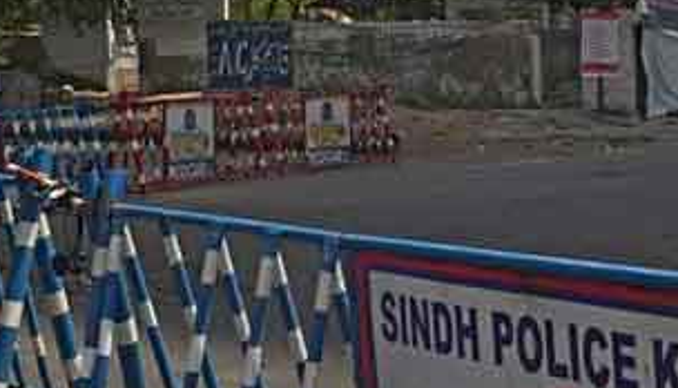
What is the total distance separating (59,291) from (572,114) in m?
24.7

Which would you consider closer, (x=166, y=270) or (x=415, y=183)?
(x=166, y=270)

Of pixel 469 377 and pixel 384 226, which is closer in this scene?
pixel 469 377

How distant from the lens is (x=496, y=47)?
1227 inches

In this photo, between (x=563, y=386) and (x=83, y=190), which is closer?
(x=563, y=386)

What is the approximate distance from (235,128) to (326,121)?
194cm

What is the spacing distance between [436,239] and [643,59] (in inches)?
736

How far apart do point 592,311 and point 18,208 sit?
3.09m

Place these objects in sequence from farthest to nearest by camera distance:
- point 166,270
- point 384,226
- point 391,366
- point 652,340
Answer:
point 384,226 > point 166,270 > point 391,366 > point 652,340

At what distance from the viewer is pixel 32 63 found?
1763 inches

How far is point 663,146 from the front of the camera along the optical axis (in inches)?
945

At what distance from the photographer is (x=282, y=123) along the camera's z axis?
19.9 m

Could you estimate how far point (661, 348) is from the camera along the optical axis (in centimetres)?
318

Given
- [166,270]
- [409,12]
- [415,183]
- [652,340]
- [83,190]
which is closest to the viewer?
[652,340]

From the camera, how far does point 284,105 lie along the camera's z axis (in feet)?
65.6

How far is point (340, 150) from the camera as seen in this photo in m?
21.0

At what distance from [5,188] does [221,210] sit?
8941mm

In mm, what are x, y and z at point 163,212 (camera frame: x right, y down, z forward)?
(-634, 68, 5122)

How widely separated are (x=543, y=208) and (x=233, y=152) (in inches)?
238

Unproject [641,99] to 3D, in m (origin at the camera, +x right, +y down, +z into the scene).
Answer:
(6.48, -2.03, 29.81)

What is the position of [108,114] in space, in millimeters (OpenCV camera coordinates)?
(-2894, -997, 17703)

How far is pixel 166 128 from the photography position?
18.2m

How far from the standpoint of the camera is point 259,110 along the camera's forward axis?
19556mm
